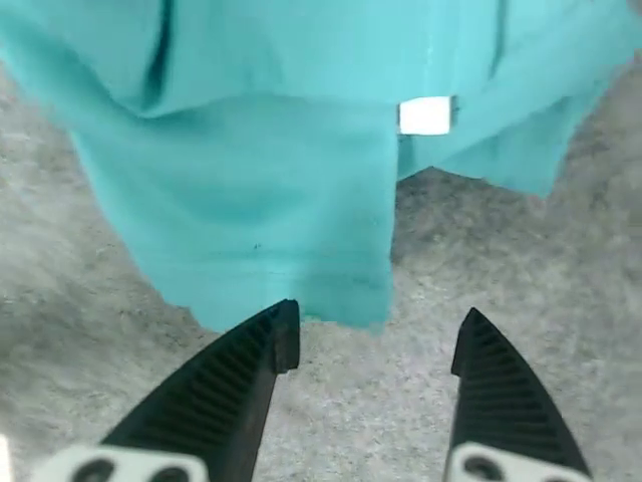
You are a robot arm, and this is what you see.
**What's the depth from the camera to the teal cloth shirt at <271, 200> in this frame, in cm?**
13.5 cm.

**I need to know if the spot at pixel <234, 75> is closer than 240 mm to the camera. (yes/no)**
Yes.

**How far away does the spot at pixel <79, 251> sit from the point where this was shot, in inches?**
6.0 in.

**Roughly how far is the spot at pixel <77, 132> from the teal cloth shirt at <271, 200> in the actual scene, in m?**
0.058 m.

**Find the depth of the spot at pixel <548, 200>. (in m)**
0.145 m.

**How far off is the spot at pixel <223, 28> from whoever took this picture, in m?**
0.111 m.

